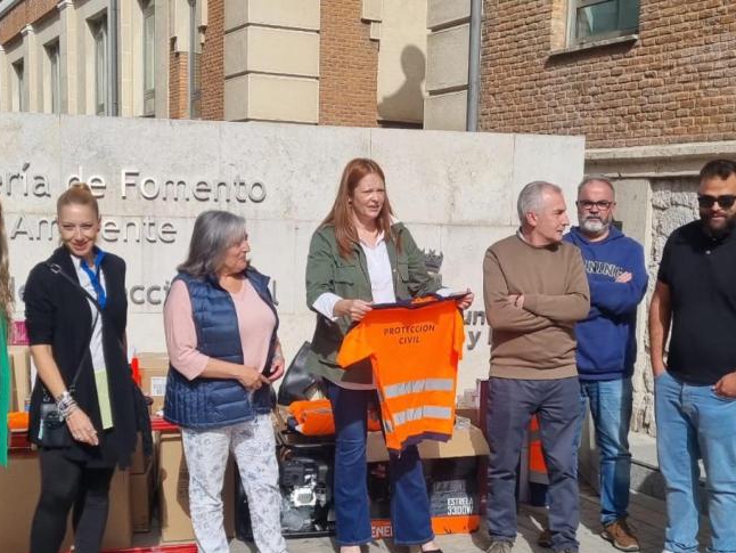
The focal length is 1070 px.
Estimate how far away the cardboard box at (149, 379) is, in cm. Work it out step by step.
Opposite edges: (149, 352), (161, 415)
Physical size ≈ 39.5 cm
Size in the image = √((161 − 149)² + (415 − 352)²) = 64 px
Distance from the camera = focal length × physical size ÷ size in the image = 1070 × 39.5 ÷ 64 = 660.4 cm
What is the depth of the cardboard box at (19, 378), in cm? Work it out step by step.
Opposite edges: (20, 345), (23, 410)
Physical size ≈ 38.2 cm
Size in the image = √((23 − 20)² + (410 − 345)²) = 65 px
Distance from the camera = focal length × physical size ÷ size in the image = 1070 × 38.2 ÷ 65 = 628.8 cm
